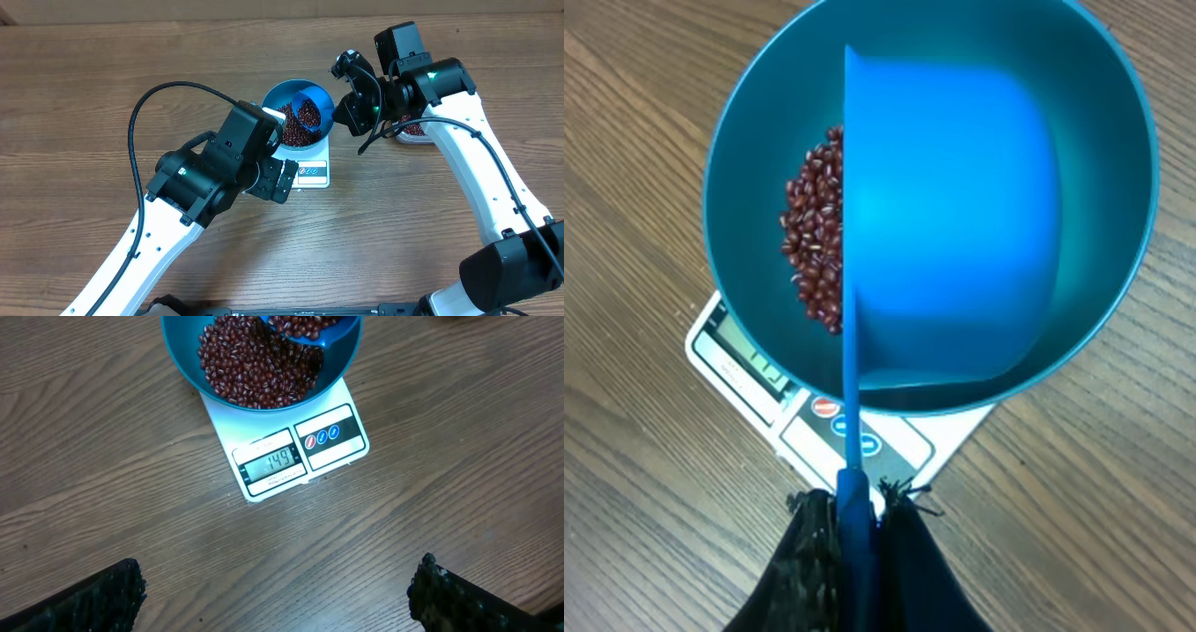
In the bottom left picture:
What distance along the pointing axis separates the jaws from the beans near (251, 373)?
(a) 0.14 meters
(b) 0.22 meters
Answer: b
Does the ray from the fingers go within 0.03 meters of the beans near (251, 373)?
(a) No
(b) Yes
Answer: a
